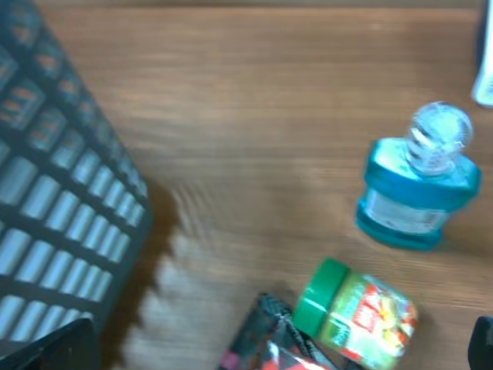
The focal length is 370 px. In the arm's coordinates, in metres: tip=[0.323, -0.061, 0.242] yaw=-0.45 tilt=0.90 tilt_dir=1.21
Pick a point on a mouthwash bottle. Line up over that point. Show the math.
Mouthwash bottle: at (423, 179)
Going straight down, the gripper lands at: (311, 368)
Gap right in the image ≈ 0.078 m
Gap up in the image ≈ 0.110 m
Image right, in the arm's axes = (cos(yaw), sin(yaw)) = (cos(-0.45), sin(-0.45)) = (0.900, -0.435)
Image up, in the arm's axes = (-sin(yaw), cos(yaw)) = (0.435, 0.900)
Move = gap right × image right + gap up × image up = 0.078 × (0.900, -0.435) + 0.110 × (0.435, 0.900) = (0.118, 0.065) m
Goal = tip + move = (0.323, -0.061) + (0.118, 0.065) = (0.441, 0.004) m
Length of the move = √(0.118² + 0.065²) = 0.135 m
Lined up to begin with (within 0.02 m)? 0.135 ≥ 0.02, so no
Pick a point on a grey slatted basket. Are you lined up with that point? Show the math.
Grey slatted basket: at (37, 217)
Going straight down, the gripper lands at: (311, 368)
Gap right in the image ≈ -0.162 m
Gap up in the image ≈ 0.080 m
Image right, in the arm's axes = (cos(yaw), sin(yaw)) = (cos(-0.45), sin(-0.45)) = (0.900, -0.435)
Image up, in the arm's axes = (-sin(yaw), cos(yaw)) = (0.435, 0.900)
Move = gap right × image right + gap up × image up = -0.162 × (0.900, -0.435) + 0.080 × (0.435, 0.900) = (-0.111, 0.142) m
Goal = tip + move = (0.323, -0.061) + (-0.111, 0.142) = (0.212, 0.081) m
Length of the move = √((-0.111)² + 0.142²) = 0.180 m
Lined up (within 0.02 m)? 0.180 ≥ 0.02, so no
